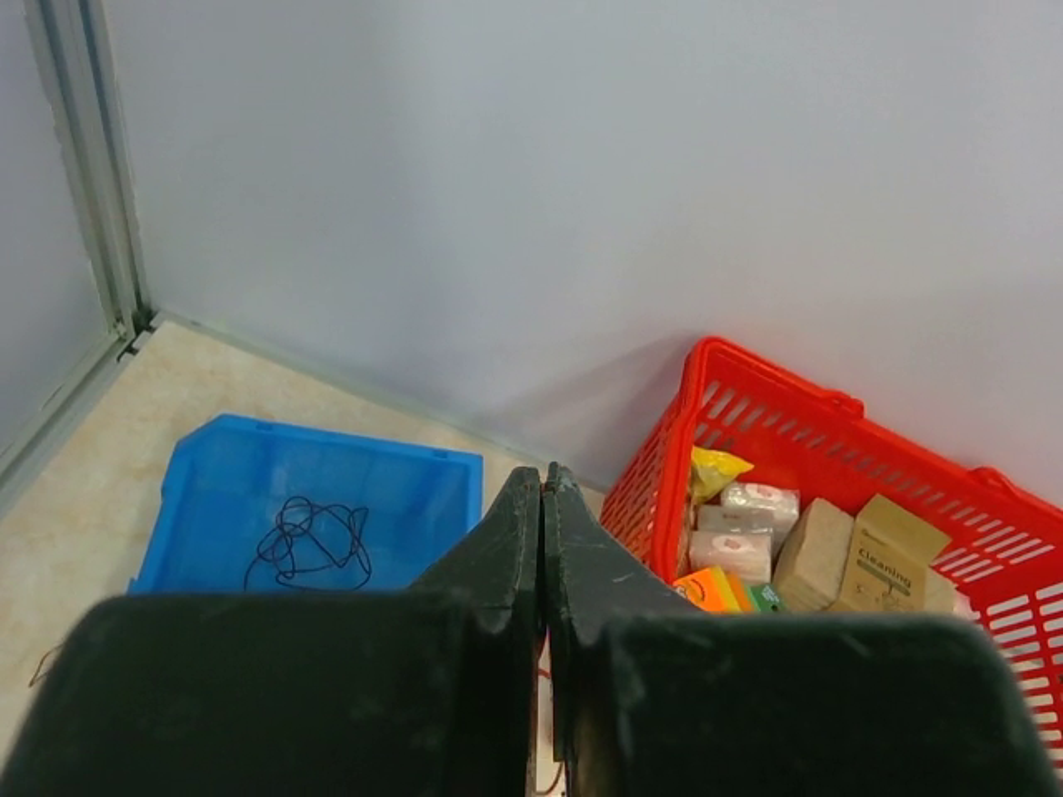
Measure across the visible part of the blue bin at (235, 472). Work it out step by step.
True span ≈ 24.0 cm
Edge pixels: (162, 505), (480, 499)
Span in the image = √((480 - 162)² + (505 - 499)²) = 318 px
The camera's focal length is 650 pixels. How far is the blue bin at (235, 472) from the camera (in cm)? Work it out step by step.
Depth = focal length · true span / span in the image = 650 · 24.0 / 318 = 49.1 cm
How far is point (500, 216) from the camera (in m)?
0.485
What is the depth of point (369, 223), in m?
0.513
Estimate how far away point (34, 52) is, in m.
0.411
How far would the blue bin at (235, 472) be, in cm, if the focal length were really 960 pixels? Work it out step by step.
Depth = focal length · true span / span in the image = 960 · 24.0 / 318 = 72.5 cm
